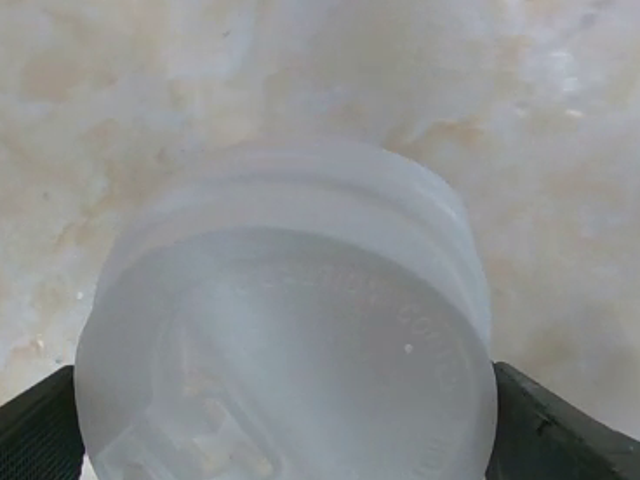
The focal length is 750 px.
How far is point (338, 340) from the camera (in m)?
0.12
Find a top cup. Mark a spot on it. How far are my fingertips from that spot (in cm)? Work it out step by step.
Where the fingertips would meet: pixel (283, 383), depth: about 14.9 cm
Top cup: pixel (289, 385), depth: about 12.3 cm
Ahead = object depth - fingertip depth = 12.3 - 14.9 = -2.6 cm
Right of the fingertips: about 0.1 cm
Down from the fingertips: about -0.3 cm
Total distance = sqrt(ahead^2 + right^2 + down^2) = sqrt((-2.6)^2 + 0.1^2 + (-0.3)^2) = 2.6 cm
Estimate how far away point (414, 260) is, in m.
0.12
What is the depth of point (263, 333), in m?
0.12
